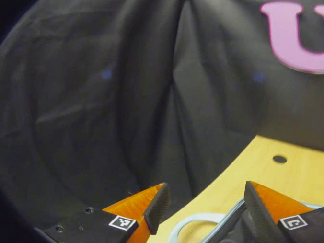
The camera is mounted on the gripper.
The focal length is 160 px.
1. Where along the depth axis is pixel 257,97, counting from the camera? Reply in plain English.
In this image, the depth of pixel 257,97 is roughly 0.487 m.
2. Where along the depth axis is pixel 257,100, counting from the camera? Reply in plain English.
In this image, the depth of pixel 257,100 is roughly 0.493 m.
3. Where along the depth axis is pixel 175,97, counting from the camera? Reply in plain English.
In this image, the depth of pixel 175,97 is roughly 0.690 m.
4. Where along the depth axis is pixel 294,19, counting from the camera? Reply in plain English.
In this image, the depth of pixel 294,19 is roughly 0.246 m.
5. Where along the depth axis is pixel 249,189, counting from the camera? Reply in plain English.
In this image, the depth of pixel 249,189 is roughly 0.104 m.
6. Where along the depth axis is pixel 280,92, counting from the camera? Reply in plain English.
In this image, the depth of pixel 280,92 is roughly 0.408 m.
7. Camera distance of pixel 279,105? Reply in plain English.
The camera sees pixel 279,105 at a depth of 0.431 m.
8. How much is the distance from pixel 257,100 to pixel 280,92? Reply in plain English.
In the real scene, pixel 257,100 and pixel 280,92 are separated by 0.102 m, point to point.
